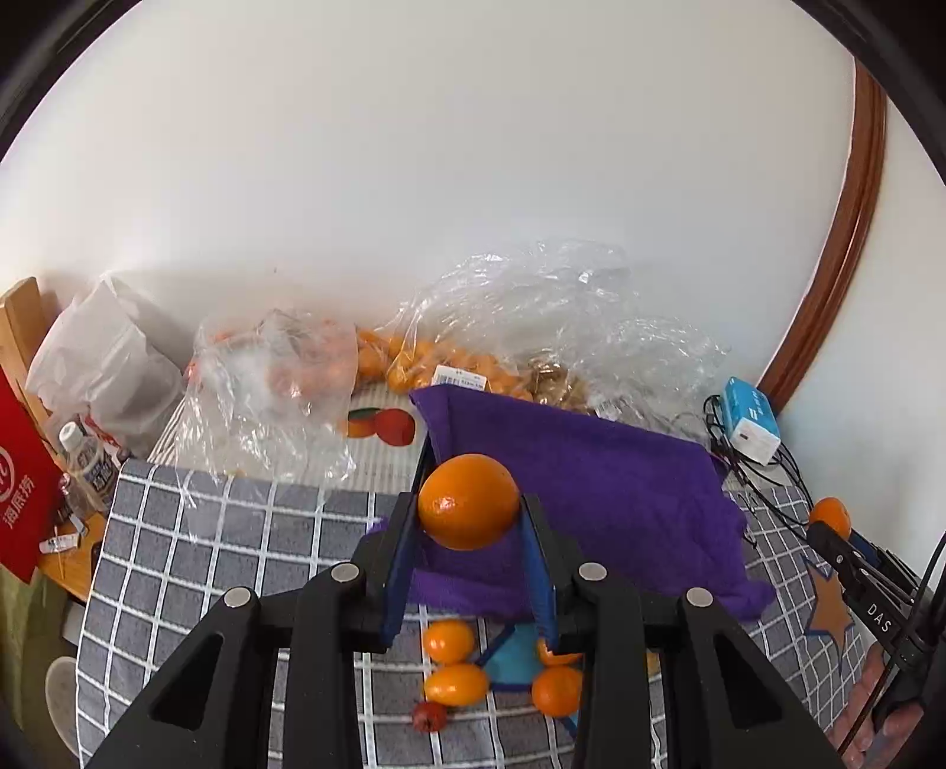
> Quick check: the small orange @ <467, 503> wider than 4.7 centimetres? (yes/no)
no
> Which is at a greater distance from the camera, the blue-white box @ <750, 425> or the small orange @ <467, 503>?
The farther one is the blue-white box.
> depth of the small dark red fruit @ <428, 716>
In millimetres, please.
Estimated at 163 millimetres.
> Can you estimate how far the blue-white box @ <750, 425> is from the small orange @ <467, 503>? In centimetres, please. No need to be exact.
About 53 centimetres apart.
